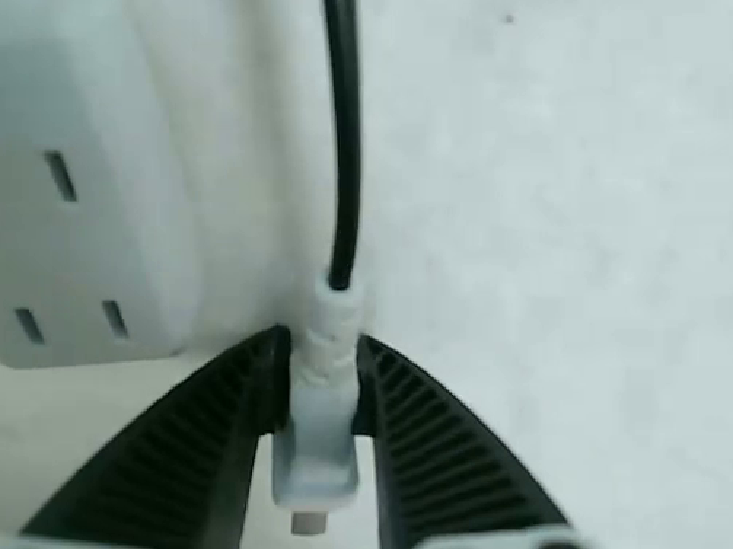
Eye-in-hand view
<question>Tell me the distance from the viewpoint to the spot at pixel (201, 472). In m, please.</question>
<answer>0.09 meters.</answer>
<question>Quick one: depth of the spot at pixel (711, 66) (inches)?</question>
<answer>4 inches.</answer>
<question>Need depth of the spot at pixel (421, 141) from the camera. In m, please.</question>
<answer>0.11 meters.</answer>
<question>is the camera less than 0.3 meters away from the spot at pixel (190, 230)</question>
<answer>Yes.</answer>
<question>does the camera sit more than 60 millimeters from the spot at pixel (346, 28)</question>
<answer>Yes.</answer>
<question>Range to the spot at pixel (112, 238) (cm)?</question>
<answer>10 centimeters.</answer>
